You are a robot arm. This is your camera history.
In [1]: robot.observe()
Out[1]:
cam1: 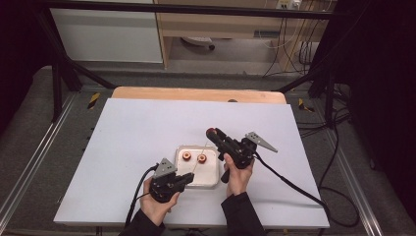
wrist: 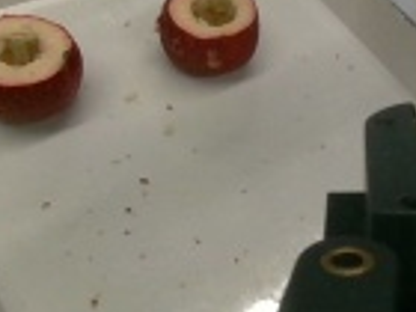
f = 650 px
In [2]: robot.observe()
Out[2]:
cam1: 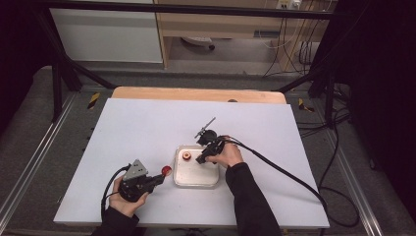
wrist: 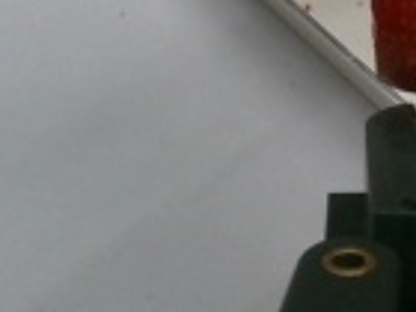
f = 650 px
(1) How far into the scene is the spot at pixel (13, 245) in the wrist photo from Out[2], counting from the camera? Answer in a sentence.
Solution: The depth is 0.153 m.
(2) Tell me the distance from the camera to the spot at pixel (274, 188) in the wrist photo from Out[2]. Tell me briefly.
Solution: 0.154 m, roughly.
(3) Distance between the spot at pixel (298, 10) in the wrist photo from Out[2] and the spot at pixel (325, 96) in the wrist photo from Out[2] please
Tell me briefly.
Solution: Close to 0.024 m.
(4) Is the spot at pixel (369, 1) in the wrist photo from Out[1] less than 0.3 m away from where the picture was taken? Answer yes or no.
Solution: yes
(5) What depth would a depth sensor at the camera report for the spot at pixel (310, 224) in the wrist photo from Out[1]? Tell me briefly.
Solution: Looks like 0.178 m.
